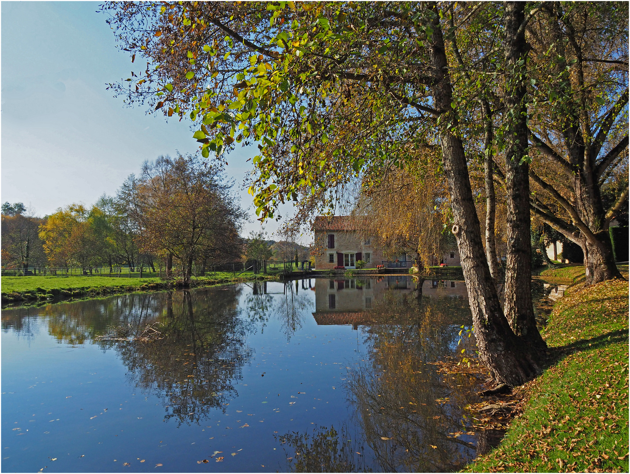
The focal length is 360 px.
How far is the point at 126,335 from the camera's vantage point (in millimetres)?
9242

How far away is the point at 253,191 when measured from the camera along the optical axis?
338 cm

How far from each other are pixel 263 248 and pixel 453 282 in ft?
62.8

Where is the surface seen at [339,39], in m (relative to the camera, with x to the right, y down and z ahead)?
(0.21, -1.71, 3.15)

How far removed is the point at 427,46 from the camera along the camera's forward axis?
5570 mm

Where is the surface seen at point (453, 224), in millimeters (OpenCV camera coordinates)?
(2124, -185, 5598)

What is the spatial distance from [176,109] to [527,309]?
546 cm

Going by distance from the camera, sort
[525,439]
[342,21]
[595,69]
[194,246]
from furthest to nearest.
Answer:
1. [194,246]
2. [595,69]
3. [525,439]
4. [342,21]

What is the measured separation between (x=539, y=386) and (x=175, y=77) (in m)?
6.31

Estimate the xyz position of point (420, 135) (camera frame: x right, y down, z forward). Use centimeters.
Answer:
(165, -158, 571)

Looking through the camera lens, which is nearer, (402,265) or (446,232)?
(446,232)

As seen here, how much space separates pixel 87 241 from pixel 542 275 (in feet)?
118

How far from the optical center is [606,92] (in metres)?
7.91

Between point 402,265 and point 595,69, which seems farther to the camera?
point 402,265

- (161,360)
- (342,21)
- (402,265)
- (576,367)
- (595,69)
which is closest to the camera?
(342,21)

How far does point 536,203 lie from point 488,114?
6887mm

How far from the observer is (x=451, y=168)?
548cm

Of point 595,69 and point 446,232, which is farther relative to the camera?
point 446,232

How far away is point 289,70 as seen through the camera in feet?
10.7

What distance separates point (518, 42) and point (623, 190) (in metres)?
9.75

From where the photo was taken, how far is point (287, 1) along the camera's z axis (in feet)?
8.00

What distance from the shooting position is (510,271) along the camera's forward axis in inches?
224

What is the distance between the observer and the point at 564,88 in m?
4.44
